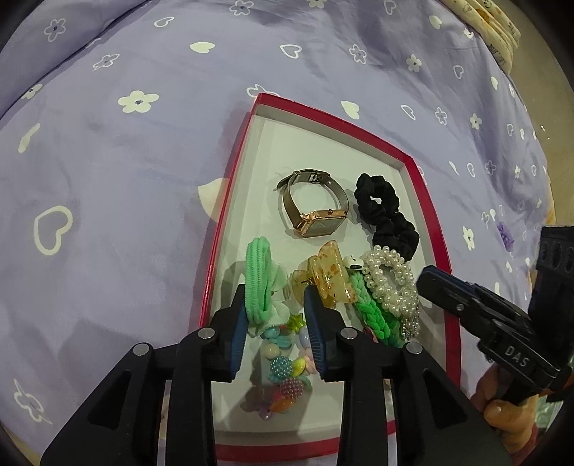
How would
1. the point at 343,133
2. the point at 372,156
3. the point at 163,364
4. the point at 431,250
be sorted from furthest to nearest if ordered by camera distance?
the point at 372,156, the point at 343,133, the point at 431,250, the point at 163,364

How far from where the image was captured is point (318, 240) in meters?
0.165

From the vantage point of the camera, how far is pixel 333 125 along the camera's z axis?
8.78 inches

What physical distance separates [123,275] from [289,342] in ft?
0.354

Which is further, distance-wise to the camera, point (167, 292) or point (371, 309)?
point (371, 309)

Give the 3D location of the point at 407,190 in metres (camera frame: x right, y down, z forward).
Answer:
(0.167, -0.058, 0.243)

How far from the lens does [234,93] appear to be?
0.207m

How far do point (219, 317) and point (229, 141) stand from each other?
0.149 meters

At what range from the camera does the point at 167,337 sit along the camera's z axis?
0.338 ft

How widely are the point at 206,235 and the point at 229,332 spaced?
7.5 cm

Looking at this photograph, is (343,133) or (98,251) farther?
(343,133)

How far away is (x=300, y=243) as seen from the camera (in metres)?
0.158

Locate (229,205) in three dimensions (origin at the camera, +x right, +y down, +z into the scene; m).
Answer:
(-0.032, -0.020, 0.144)

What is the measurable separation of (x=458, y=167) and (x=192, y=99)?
48.8 centimetres

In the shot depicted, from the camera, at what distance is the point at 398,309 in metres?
0.136

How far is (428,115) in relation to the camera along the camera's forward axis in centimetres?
34.0

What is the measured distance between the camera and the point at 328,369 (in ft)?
0.218

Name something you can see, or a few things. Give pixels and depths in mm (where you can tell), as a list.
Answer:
- green braided band (369, 305)
- rose-gold watch (316, 222): 152 mm
- red tray (225, 204): 124 mm
- green hair tie (258, 280)
- colourful bead bracelet (287, 365)
